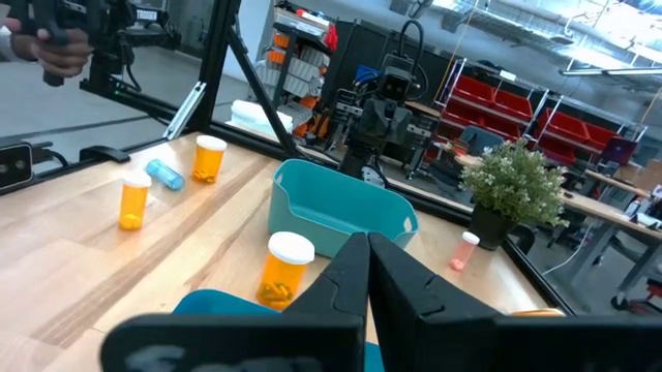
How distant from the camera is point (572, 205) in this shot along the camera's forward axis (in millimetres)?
2385

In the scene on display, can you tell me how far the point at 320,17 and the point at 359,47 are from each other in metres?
0.989

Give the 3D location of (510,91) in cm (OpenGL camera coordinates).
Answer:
(231.3, 125.1, -432.9)

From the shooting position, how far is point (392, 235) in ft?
1.693

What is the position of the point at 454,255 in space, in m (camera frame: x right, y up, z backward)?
(0.201, -0.112, -0.550)

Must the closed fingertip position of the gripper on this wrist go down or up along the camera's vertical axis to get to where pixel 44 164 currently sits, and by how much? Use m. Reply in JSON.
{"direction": "up", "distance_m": 0.047}

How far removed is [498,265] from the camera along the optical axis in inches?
24.55

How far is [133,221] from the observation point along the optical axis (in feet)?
1.188

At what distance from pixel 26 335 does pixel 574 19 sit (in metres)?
5.492

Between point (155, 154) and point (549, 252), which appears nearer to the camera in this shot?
point (155, 154)

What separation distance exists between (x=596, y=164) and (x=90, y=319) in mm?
4790

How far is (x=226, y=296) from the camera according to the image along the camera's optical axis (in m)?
0.241

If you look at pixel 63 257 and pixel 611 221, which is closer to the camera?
pixel 63 257

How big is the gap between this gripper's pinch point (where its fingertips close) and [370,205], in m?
0.438

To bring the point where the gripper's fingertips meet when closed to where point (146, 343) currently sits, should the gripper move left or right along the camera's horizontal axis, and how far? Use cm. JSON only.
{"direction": "left", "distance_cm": 3.1}

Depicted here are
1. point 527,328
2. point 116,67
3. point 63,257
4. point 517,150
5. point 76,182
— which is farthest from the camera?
point 116,67

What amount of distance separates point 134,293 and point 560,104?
521.0 cm

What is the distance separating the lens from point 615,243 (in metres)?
3.103

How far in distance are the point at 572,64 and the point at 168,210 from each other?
5.391 metres

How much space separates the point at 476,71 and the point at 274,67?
114.43 inches

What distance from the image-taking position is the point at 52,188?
0.386 metres

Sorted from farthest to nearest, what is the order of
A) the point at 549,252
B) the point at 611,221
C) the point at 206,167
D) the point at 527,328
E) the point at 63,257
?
the point at 549,252 > the point at 611,221 > the point at 206,167 > the point at 63,257 > the point at 527,328

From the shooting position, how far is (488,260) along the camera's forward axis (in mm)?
630

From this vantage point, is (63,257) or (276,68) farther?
(276,68)

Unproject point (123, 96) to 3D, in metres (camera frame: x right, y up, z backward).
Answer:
(-0.473, 0.206, -0.751)

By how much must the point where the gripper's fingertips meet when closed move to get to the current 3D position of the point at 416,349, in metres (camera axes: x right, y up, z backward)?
(0.005, -0.011, 0.049)

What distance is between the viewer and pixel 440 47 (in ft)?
14.960
